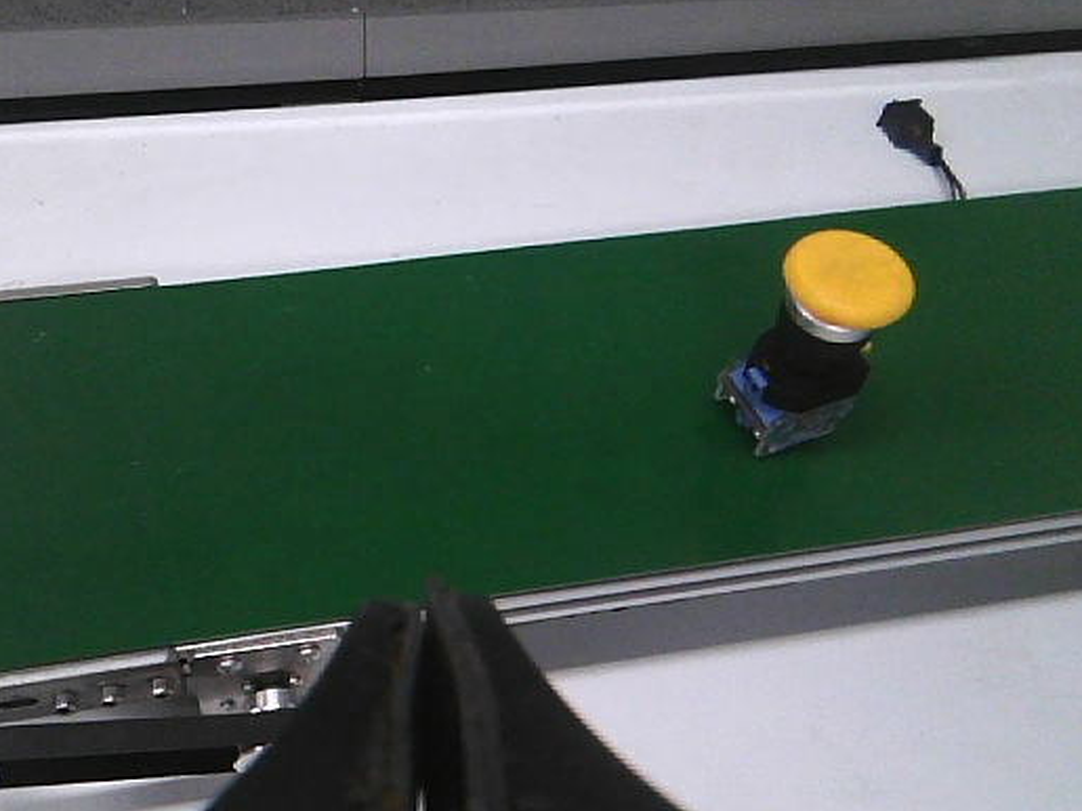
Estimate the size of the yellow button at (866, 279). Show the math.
Physical size ≈ 3.6 cm
Endpoints: (786, 279), (912, 279)
Size in pixels = 912 - 786 = 126 px
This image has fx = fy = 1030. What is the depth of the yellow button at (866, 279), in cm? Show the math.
Distance from the camera = focal length · physical size / size in pixels = 1030 · 3.6 / 126 = 29.4 cm
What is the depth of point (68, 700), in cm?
31.1
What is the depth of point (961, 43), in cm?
60.8
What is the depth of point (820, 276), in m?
0.310
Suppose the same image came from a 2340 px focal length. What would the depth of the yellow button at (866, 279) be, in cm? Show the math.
Distance from the camera = focal length · physical size / size in pixels = 2340 · 3.6 / 126 = 66.9 cm
